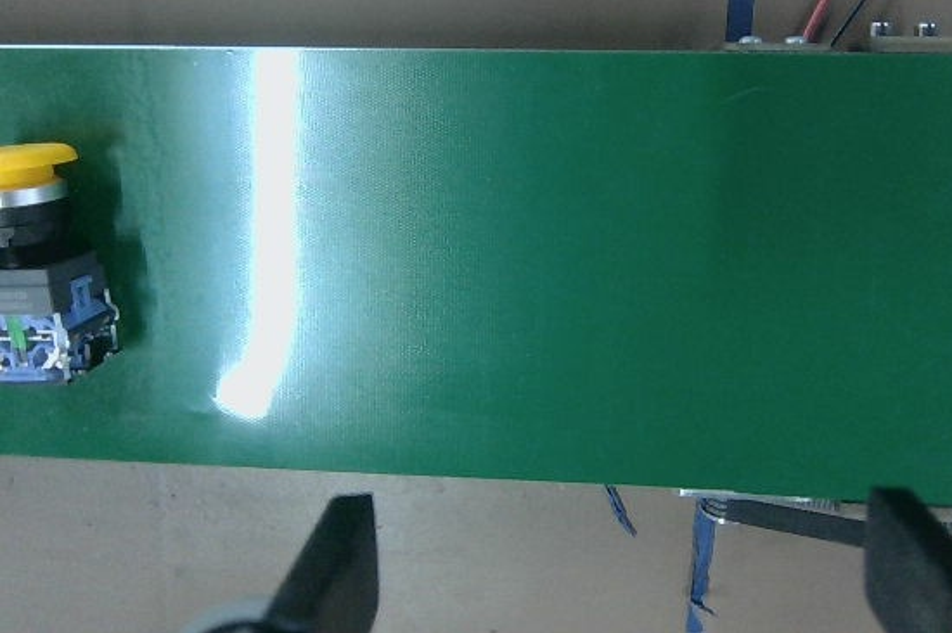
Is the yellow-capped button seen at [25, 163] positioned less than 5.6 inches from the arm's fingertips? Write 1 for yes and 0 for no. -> 0
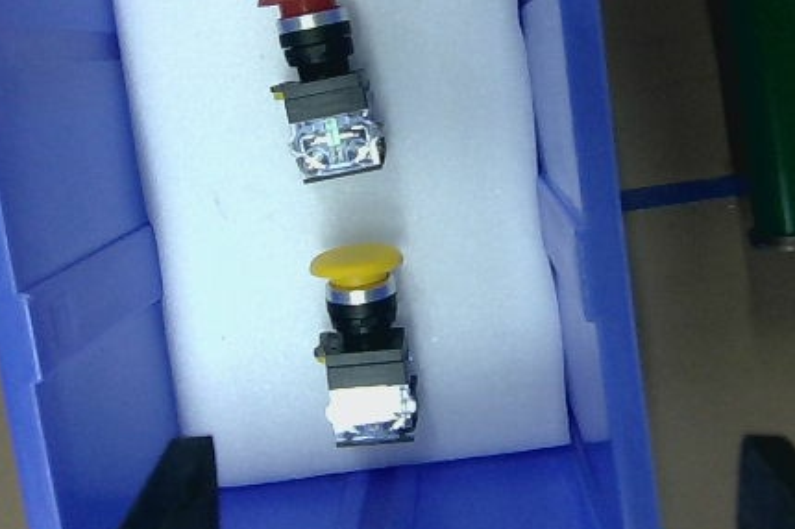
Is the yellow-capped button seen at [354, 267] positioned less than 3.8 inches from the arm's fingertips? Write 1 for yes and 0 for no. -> 0
